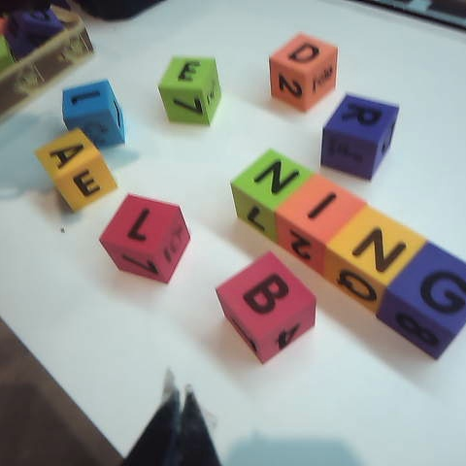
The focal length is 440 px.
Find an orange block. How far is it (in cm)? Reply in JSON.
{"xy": [304, 67], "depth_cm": 44.2}
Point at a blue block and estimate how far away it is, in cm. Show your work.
Pixel: (92, 109)
Edge pixels: (85, 84), (100, 145)
Apparent size = sqrt((100 - 85)^2 + (145 - 84)^2) = 63 px
Actual size: about 6.6 cm
Depth = focal length * actual size / apparent size = 440 * 6.6 / 63 = 46.1 cm
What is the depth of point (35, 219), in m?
0.447
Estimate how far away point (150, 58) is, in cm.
58.0
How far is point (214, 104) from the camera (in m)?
0.491
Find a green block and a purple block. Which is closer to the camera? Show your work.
Green block: at (189, 87), depth: about 45.2 cm
Purple block: at (431, 300), depth: about 28.8 cm
Compare the depths: 28.8 < 45.2
Closer to the camera: purple block
